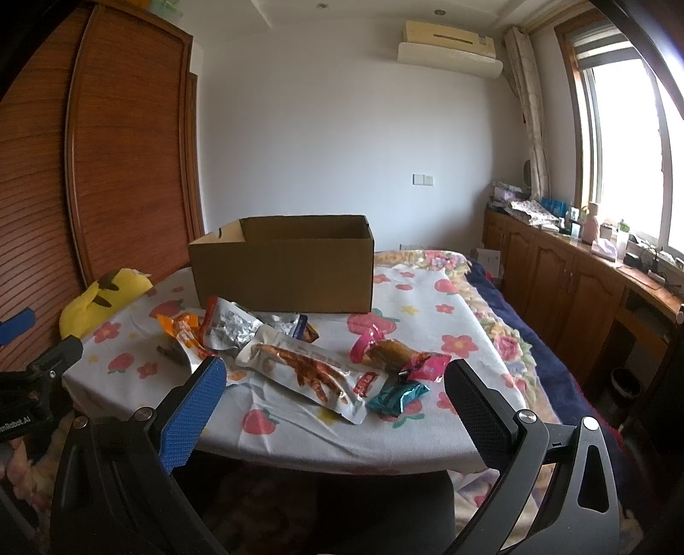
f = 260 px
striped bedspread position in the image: not in view
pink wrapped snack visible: yes
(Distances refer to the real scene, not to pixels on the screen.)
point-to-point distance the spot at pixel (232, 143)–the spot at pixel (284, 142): 0.48 m
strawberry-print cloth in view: yes
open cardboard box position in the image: (282, 273)
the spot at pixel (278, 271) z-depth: 0.40 m
